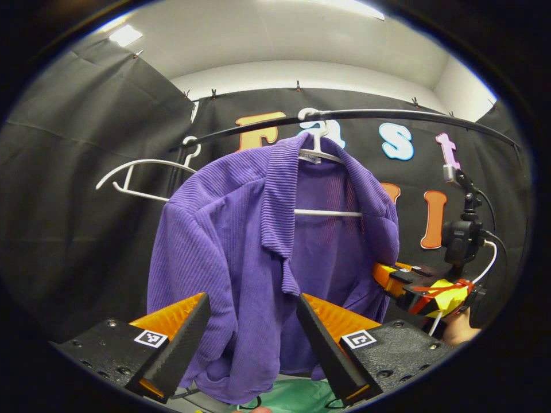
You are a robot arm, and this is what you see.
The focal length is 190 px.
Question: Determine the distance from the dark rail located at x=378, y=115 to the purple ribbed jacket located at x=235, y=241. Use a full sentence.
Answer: The Euclidean distance from the dark rail located at x=378, y=115 to the purple ribbed jacket located at x=235, y=241 measures 0.297m.

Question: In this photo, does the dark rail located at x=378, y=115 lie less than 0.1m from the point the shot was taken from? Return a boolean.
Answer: False

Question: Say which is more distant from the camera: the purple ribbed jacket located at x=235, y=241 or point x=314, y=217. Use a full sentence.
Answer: Of the purple ribbed jacket located at x=235, y=241 and point x=314, y=217, the one sitting further away is point x=314, y=217.

